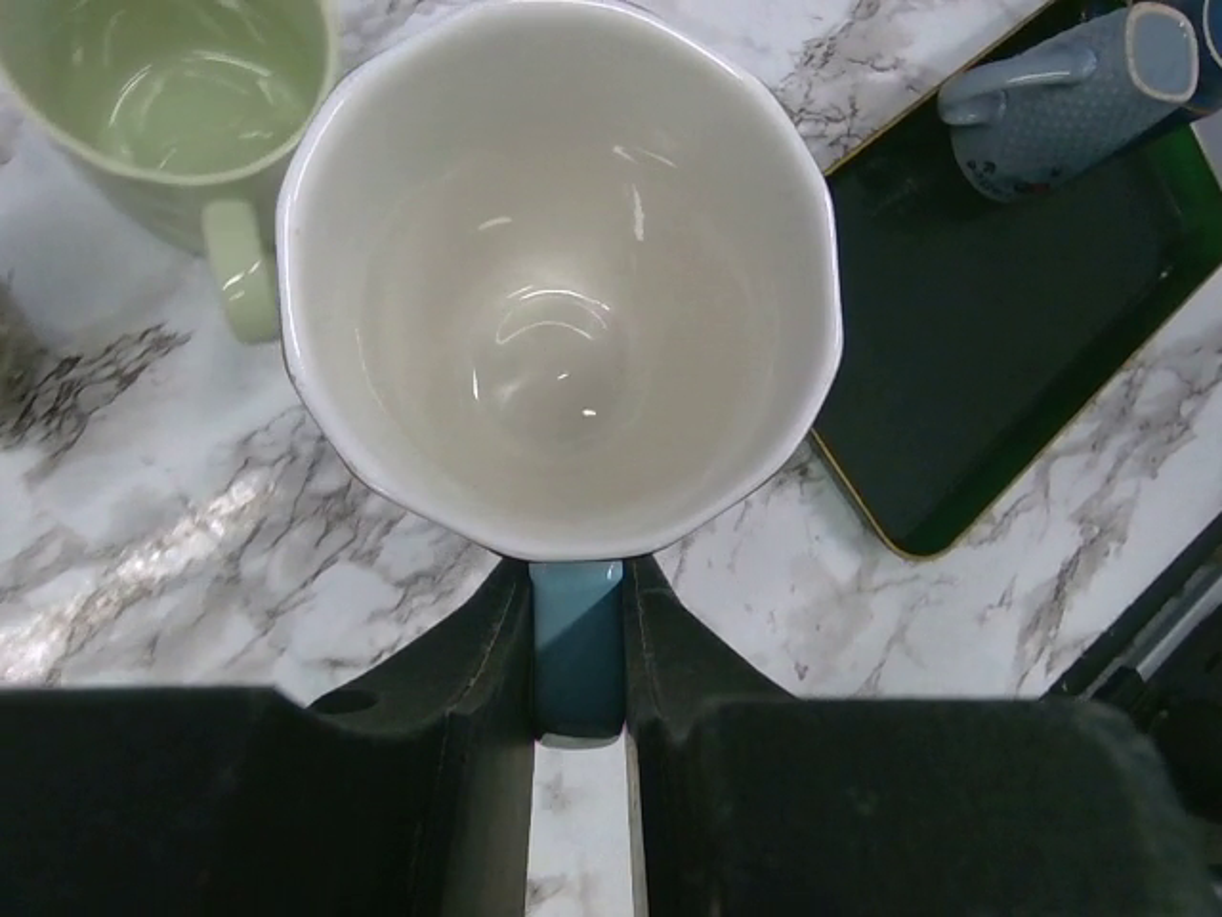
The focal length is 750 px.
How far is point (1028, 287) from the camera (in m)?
0.409
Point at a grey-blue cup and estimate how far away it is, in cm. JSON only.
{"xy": [1060, 106], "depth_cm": 33.8}
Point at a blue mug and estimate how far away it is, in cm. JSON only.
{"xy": [558, 266], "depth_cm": 13.0}
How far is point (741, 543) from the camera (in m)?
0.351
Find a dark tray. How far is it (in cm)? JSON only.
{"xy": [1012, 325], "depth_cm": 40.4}
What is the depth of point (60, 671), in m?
0.261
